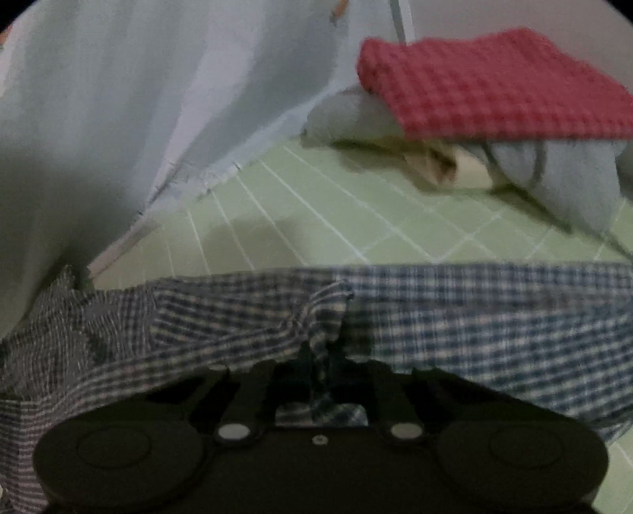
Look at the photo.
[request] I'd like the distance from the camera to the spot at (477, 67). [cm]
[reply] 21.2
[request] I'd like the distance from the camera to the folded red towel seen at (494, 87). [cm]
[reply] 19.0
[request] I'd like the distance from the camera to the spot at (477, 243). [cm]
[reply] 22.9
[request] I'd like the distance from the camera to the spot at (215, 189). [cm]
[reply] 37.4
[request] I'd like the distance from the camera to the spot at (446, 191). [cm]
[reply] 27.8
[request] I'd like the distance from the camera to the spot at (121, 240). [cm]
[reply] 32.5
